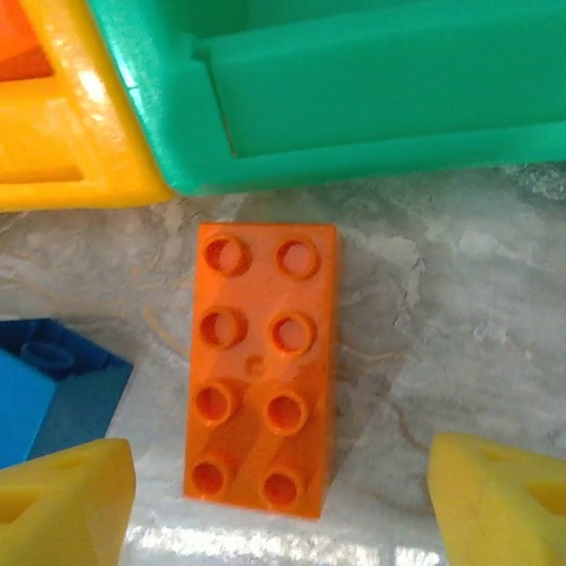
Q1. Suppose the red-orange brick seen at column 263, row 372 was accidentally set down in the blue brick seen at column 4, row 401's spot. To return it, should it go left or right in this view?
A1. right

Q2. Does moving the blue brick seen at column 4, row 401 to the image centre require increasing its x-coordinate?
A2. yes

